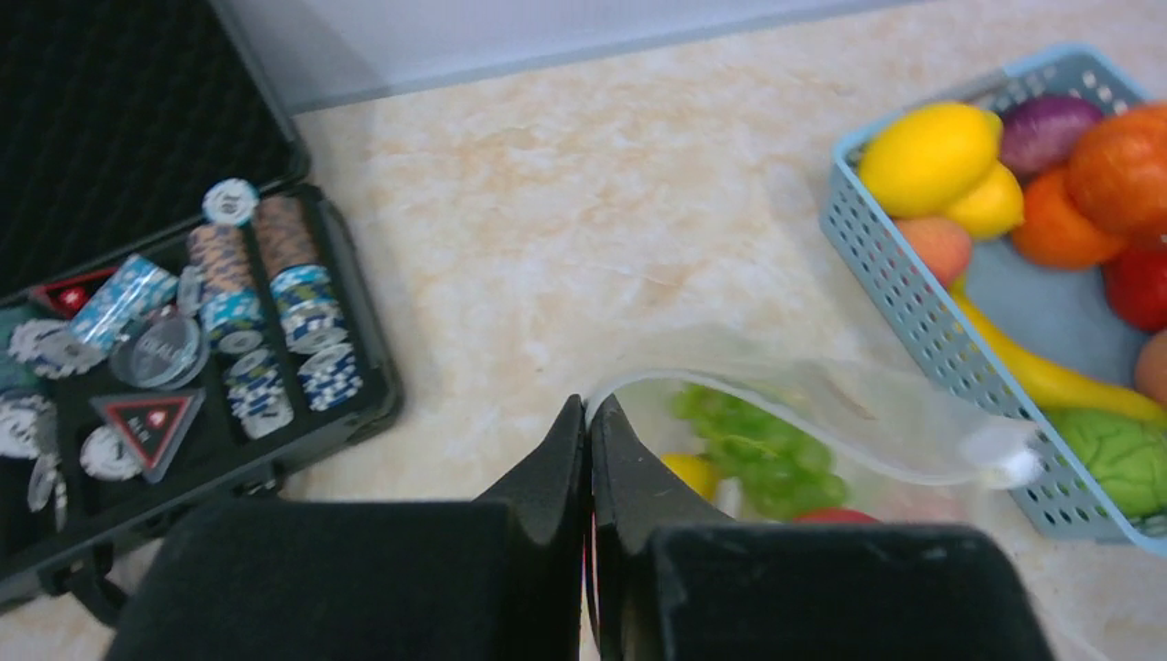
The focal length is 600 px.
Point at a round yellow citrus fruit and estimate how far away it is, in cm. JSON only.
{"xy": [929, 154], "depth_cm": 36.8}
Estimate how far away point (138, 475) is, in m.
0.402
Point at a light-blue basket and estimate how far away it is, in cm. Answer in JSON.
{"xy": [1043, 303], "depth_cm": 43.0}
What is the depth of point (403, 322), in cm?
47.6
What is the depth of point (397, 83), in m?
0.596
